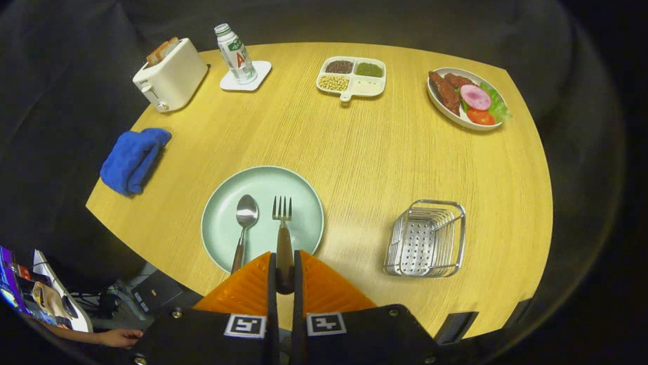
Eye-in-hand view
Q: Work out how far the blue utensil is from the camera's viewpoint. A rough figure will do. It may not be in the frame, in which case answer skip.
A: skip
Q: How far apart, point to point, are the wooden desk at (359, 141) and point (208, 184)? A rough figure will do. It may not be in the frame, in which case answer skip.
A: 0.30m
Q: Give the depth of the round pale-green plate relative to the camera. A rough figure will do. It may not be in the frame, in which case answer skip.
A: 0.35m
